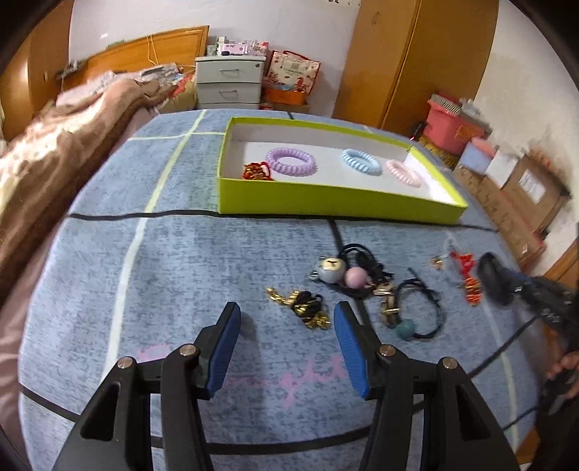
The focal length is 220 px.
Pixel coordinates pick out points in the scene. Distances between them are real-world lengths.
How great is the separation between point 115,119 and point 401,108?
120.8 cm

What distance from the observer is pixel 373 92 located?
0.933m

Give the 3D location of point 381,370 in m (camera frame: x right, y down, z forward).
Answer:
(0.035, 0.044, 0.068)

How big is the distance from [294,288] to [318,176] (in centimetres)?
13.7

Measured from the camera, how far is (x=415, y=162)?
0.287m

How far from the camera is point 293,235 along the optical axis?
16.9cm

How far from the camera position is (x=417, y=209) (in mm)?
192

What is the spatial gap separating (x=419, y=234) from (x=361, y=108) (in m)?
1.272

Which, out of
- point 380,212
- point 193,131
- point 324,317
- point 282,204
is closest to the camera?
point 324,317

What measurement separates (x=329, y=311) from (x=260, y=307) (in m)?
0.043

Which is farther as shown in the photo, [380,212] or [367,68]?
[367,68]

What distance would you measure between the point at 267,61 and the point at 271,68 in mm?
64

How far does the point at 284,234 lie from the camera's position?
168 mm

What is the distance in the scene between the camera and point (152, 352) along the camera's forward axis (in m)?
0.099

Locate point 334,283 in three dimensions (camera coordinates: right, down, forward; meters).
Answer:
(0.032, 0.023, 0.145)

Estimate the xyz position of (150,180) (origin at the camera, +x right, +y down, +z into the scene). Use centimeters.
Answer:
(-13.7, -7.0, 18.7)

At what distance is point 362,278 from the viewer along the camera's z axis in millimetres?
141

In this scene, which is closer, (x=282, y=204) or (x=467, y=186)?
(x=282, y=204)

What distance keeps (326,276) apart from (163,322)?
106 millimetres

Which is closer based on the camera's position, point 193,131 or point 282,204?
point 282,204

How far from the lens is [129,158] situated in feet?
0.687

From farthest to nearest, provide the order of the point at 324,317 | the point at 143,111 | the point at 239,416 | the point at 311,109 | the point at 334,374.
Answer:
the point at 311,109
the point at 143,111
the point at 324,317
the point at 334,374
the point at 239,416

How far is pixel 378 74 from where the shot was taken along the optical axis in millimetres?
847
